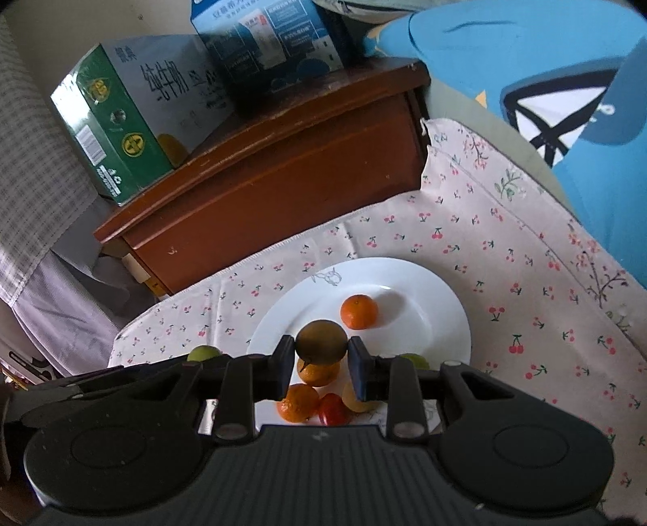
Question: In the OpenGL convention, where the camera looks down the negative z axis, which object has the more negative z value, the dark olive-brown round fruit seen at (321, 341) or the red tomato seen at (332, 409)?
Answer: the red tomato

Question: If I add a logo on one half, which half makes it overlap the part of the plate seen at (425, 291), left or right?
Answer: right

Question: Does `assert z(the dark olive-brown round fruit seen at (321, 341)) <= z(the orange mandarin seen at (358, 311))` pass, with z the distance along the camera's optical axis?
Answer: yes

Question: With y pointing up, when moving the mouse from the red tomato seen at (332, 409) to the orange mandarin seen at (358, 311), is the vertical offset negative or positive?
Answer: positive

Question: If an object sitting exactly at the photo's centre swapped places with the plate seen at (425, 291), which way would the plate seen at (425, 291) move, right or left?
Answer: left

